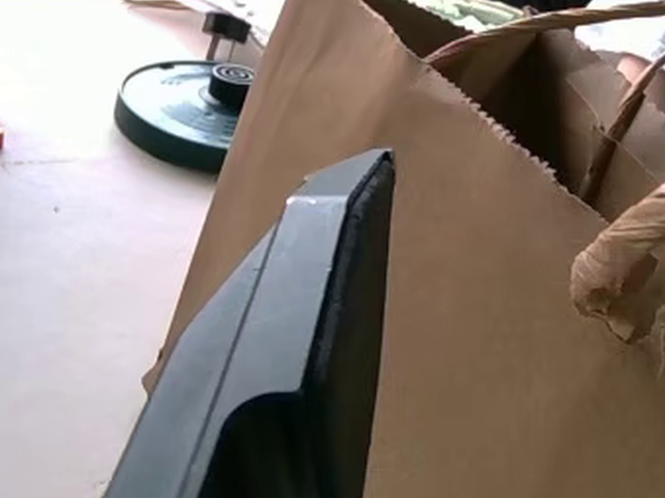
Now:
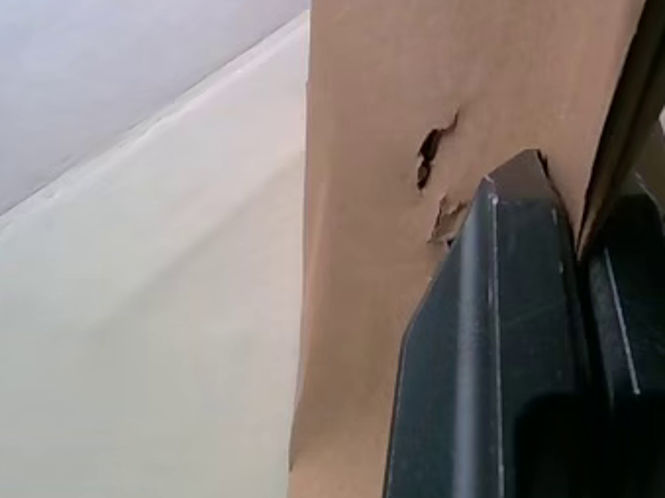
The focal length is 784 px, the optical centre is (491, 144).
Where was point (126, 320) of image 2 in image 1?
out of view
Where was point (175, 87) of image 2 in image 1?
hidden
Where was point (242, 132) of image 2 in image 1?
hidden
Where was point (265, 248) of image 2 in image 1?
out of view
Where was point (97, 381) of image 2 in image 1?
out of view
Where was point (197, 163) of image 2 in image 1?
out of view
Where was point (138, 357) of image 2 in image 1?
out of view
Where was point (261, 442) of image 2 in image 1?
out of view
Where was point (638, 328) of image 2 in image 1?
on the gripper
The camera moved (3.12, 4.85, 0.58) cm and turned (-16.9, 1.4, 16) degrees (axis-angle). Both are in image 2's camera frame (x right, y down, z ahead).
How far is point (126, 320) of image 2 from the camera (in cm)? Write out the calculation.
Match in image 1: out of view, so can't triangulate
Depth ~ 17.7 cm
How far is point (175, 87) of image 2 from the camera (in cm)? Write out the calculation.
Match in image 1: hidden, so can't triangulate
Depth ~ 24.9 cm
